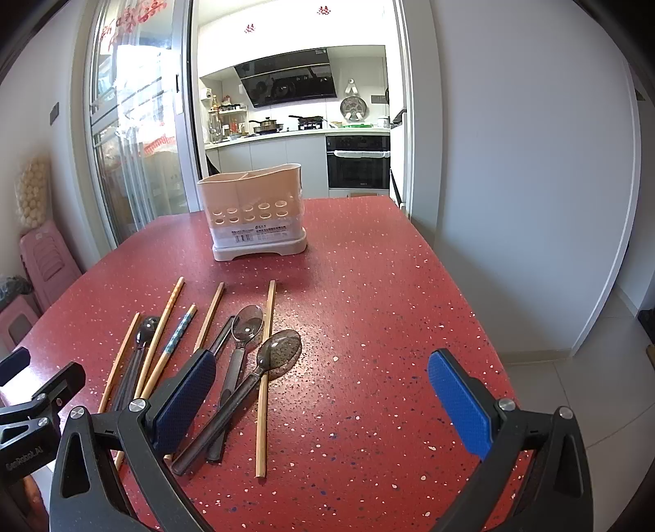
### Locate a beige utensil holder and estimate the distance from the camera (m).
<251, 213>, 0.338 metres

### how far away is the red speckled table near <389, 306> from the camera in this shot
0.242 metres

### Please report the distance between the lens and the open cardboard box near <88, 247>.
I can't find the open cardboard box in this picture.

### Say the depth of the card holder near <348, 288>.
I don't see any card holder in this image.

